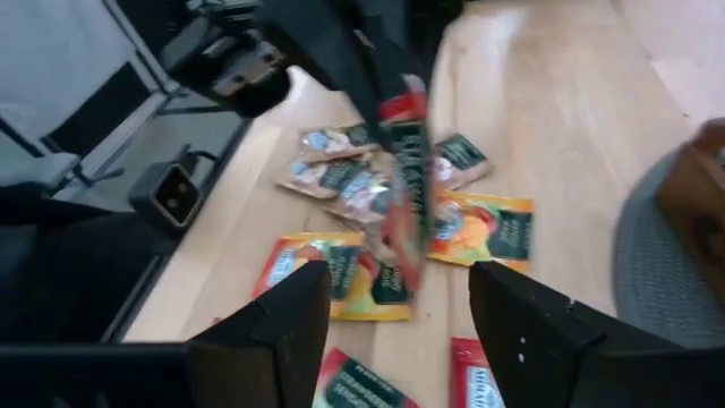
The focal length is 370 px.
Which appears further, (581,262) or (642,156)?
(642,156)

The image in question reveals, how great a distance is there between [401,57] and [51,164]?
88.6 centimetres

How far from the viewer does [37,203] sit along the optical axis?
0.685 meters

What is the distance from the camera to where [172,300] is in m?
0.280

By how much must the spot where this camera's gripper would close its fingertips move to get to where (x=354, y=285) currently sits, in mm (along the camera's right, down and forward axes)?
(-19, 36, 145)

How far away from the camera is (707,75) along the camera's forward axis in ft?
1.092

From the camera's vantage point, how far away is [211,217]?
335 millimetres

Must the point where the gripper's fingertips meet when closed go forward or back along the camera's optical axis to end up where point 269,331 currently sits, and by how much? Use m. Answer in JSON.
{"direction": "back", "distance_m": 0.046}

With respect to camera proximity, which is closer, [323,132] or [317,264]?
[317,264]

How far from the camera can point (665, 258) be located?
226mm

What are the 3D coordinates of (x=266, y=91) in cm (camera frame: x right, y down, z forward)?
(-5.5, -6.3, 20.4)

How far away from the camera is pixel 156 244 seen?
1.057ft

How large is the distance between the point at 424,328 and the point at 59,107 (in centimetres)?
217.2

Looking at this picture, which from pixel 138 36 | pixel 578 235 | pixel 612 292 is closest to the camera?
pixel 612 292

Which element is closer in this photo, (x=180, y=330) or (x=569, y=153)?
(x=180, y=330)

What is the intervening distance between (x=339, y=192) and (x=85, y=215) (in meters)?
0.644

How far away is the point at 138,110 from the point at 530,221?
2.406 meters

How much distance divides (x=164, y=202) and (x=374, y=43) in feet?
0.813

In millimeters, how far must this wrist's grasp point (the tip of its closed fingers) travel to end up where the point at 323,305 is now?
28

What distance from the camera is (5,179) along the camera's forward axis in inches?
27.84

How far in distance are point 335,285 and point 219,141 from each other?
243 mm

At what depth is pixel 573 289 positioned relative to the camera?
0.740ft

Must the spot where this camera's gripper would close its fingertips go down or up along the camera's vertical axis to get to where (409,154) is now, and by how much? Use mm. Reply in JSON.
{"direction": "up", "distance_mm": 35}

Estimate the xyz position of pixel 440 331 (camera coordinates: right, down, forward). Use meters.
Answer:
(0.045, 0.077, 0.225)

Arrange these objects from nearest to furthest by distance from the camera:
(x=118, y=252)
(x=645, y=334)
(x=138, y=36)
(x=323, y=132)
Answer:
(x=645, y=334) → (x=323, y=132) → (x=118, y=252) → (x=138, y=36)

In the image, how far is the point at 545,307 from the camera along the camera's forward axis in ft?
0.241

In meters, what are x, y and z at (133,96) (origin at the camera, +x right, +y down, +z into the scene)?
(-1.323, -0.616, 2.087)
